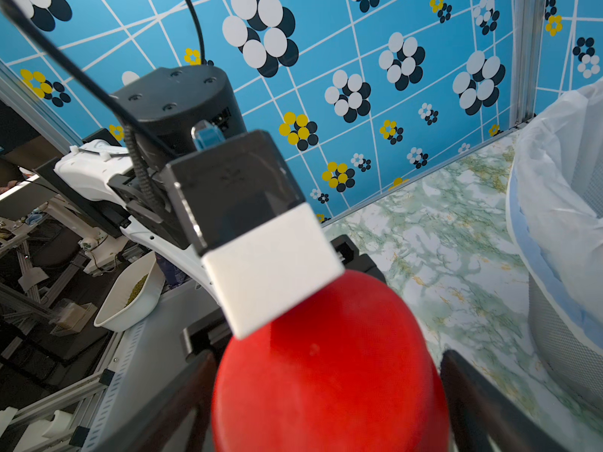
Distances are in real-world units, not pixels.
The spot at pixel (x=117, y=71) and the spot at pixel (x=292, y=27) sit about 34.6 cm from each other.
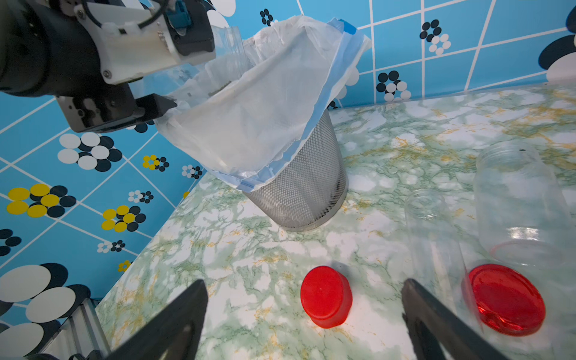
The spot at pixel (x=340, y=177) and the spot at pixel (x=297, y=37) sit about 22.7 cm from each other.
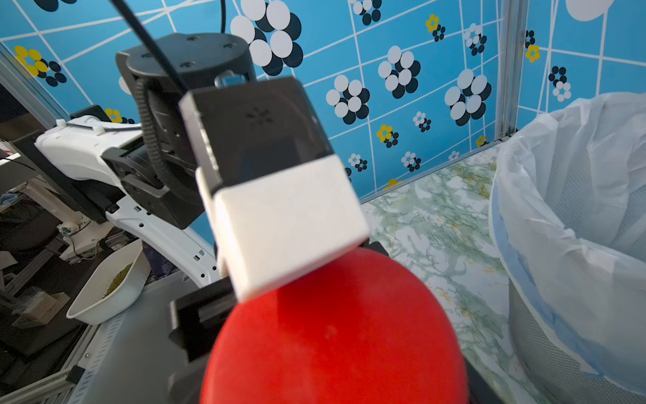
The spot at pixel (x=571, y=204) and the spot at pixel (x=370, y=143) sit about 44.0 cm from each other.
